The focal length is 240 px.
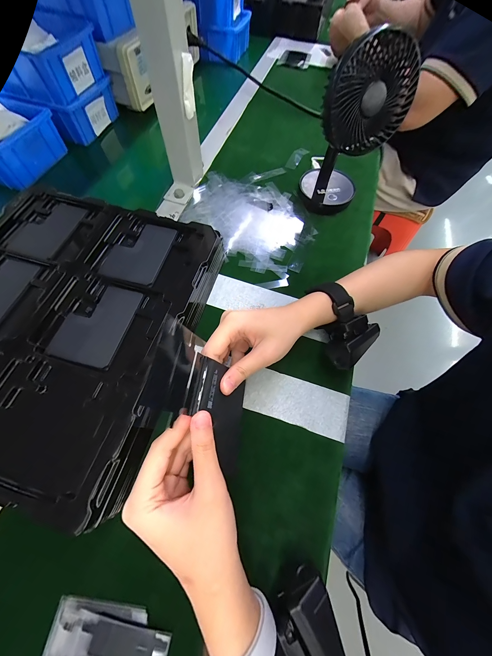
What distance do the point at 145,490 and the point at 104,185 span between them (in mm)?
603

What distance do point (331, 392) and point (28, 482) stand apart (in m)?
0.297

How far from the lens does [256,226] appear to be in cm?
37.1

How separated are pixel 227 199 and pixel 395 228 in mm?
951

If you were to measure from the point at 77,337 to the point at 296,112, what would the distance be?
659 millimetres

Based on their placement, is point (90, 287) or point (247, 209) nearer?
point (90, 287)

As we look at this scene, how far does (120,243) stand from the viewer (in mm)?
295

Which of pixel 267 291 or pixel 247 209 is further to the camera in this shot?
pixel 247 209

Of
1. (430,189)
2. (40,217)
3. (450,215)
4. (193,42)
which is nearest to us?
(40,217)

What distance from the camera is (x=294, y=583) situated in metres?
0.179

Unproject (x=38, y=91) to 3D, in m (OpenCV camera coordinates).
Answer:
(-0.345, -0.393, 0.388)

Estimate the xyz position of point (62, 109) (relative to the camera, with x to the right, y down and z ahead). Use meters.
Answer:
(-0.310, -0.370, 0.396)

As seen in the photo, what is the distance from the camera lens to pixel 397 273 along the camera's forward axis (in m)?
0.291

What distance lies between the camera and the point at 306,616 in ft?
0.546

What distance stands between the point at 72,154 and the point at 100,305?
1.304 ft

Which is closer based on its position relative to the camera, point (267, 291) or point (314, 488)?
point (314, 488)

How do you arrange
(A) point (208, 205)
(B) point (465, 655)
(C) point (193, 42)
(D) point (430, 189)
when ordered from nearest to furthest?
1. (B) point (465, 655)
2. (A) point (208, 205)
3. (C) point (193, 42)
4. (D) point (430, 189)

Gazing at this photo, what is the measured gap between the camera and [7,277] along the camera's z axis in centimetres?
27.5

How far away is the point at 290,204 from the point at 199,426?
379 millimetres

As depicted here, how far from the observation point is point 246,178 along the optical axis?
1.381 ft

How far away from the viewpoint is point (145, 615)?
0.651 feet

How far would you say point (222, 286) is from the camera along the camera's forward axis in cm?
32.9

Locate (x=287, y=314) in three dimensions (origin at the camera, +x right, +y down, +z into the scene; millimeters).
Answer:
(44, -14, 245)
